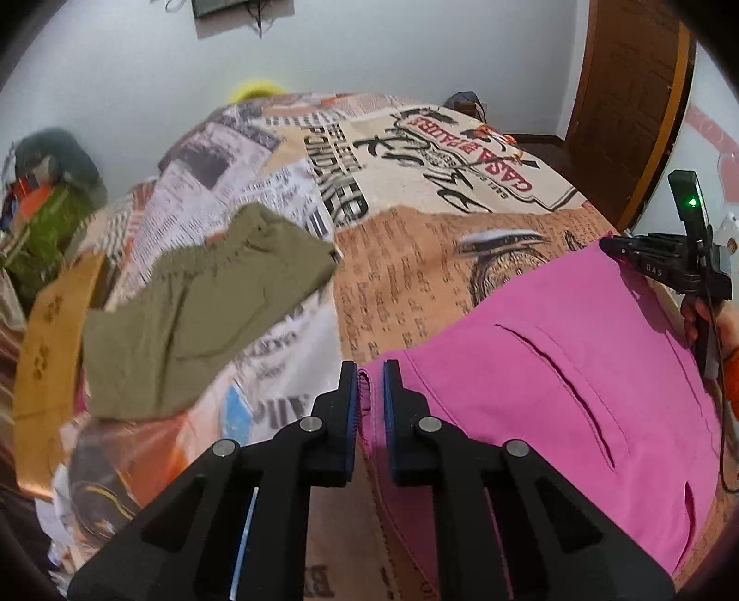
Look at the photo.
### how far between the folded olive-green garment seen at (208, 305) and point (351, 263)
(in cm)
17.7 centimetres

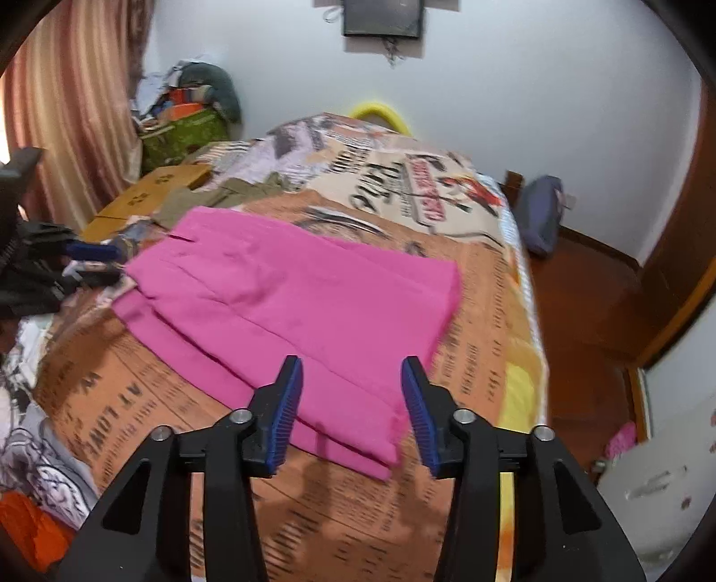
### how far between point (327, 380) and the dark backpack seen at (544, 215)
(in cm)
147.3 centimetres

